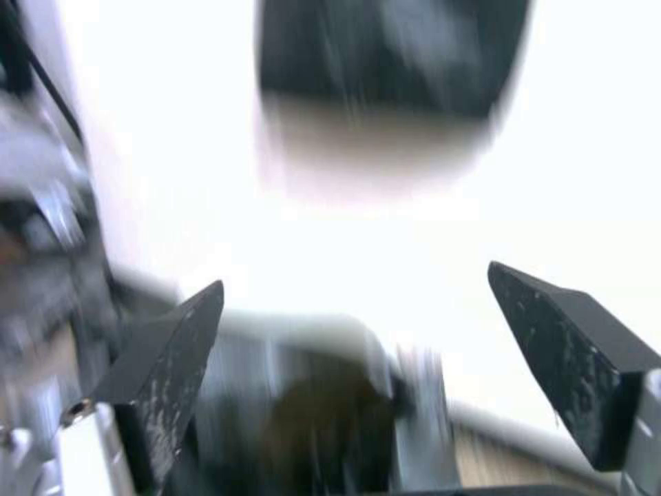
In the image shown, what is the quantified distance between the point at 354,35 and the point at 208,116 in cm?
28.8

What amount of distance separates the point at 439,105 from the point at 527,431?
456mm

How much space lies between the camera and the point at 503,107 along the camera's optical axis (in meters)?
0.412

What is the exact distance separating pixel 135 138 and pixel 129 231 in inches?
7.05

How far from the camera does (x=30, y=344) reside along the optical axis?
61.8cm

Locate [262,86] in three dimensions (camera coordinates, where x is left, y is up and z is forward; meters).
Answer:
(0.091, 0.166, 0.448)

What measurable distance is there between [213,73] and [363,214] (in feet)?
0.941

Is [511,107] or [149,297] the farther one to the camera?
[149,297]

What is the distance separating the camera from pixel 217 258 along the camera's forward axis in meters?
0.672

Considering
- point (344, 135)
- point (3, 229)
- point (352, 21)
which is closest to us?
point (352, 21)

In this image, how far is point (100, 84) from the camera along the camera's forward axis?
0.590 m

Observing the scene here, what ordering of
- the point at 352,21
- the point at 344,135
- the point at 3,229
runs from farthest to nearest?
the point at 3,229 > the point at 344,135 > the point at 352,21

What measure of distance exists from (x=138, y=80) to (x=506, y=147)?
1.917 ft

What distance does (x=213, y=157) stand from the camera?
57.8 centimetres

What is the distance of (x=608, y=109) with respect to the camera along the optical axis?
38.0 centimetres

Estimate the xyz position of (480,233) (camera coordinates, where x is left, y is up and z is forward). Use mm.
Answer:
(-220, 19, 486)

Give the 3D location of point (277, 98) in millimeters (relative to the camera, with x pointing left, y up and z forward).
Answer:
(73, 160, 463)

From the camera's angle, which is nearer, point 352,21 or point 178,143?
point 352,21

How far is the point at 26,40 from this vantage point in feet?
2.790

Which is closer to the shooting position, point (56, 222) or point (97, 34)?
point (97, 34)

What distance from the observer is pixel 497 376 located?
574 millimetres

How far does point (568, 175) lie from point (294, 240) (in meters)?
0.413

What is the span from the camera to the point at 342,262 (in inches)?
22.90
